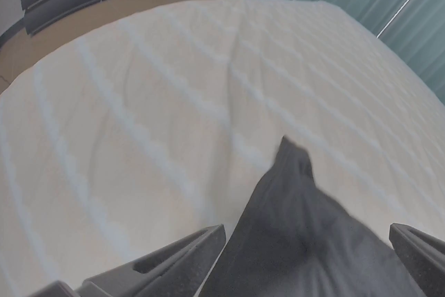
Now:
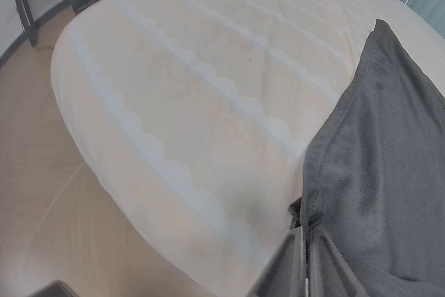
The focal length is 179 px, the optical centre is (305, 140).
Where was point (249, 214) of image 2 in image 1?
out of view
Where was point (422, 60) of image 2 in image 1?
[381, 165]
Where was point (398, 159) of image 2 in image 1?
out of view
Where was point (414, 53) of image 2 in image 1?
[369, 156]
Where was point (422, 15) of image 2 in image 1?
[397, 48]
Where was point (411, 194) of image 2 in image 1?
out of view
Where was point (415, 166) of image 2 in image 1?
out of view
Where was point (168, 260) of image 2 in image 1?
out of view
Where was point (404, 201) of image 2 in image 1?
out of view
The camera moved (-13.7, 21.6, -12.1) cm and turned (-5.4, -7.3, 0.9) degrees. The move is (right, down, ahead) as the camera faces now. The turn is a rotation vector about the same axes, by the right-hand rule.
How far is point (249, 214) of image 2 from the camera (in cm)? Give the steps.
Same point in image 1: out of view, so can't triangulate
Depth by eye ≈ 10.8 cm
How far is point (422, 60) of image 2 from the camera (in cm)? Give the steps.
Same point in image 1: (381, 165)
Lens distortion: too large to triangulate
Depth by eye ≈ 38.0 cm
